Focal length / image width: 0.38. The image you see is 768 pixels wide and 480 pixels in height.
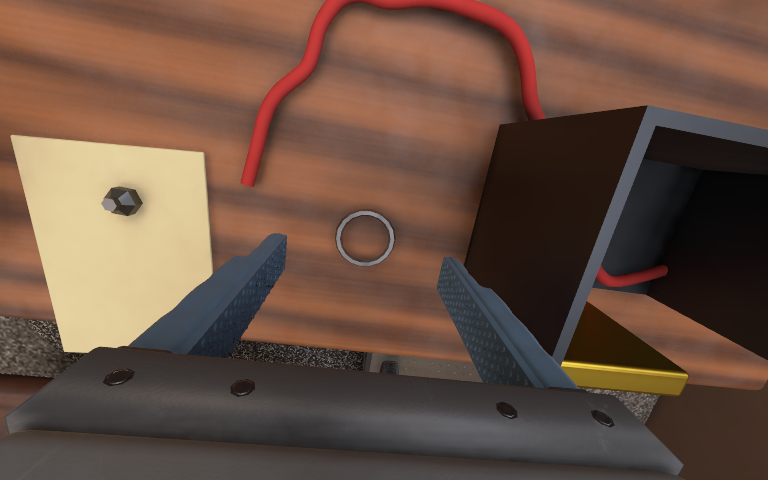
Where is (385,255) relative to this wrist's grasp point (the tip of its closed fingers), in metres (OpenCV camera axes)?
(0.014, -0.002, 0.049)

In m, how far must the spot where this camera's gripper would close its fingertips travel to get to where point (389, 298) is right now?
0.080

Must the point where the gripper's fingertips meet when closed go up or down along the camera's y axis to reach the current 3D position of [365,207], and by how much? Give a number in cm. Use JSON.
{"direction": "up", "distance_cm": 4.1}

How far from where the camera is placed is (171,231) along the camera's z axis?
0.243m

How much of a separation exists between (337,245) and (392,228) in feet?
0.153

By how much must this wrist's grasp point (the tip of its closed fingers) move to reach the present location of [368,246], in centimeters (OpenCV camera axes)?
(0.0, -1.0, 5.3)

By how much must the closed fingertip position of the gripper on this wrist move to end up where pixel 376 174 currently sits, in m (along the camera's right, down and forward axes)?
(0.007, -0.066, 0.035)

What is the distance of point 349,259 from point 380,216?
44 millimetres

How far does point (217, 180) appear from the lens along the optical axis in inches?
9.32

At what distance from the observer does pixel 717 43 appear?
0.754 ft

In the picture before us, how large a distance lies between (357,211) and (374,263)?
4.6cm

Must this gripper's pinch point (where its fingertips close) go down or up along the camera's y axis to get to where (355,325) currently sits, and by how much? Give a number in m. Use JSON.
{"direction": "down", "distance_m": 0.063}

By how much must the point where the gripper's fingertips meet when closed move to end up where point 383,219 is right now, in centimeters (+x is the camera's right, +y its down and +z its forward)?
(1.2, -3.1, 4.0)

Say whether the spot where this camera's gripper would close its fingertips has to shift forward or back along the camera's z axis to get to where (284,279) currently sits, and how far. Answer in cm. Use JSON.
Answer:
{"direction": "forward", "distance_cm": 5.7}

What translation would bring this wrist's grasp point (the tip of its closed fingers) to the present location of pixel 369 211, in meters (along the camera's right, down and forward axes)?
(0.001, -0.038, 0.037)

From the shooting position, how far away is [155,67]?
0.212 metres

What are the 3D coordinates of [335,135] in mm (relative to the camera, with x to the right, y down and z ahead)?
(-36, -78, 232)

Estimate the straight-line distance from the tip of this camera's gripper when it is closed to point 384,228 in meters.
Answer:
0.056

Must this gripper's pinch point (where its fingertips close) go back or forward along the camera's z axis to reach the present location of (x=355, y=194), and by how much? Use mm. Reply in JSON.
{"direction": "forward", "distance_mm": 39}

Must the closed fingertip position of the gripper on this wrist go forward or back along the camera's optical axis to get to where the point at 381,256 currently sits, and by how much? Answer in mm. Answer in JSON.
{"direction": "forward", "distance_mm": 50}
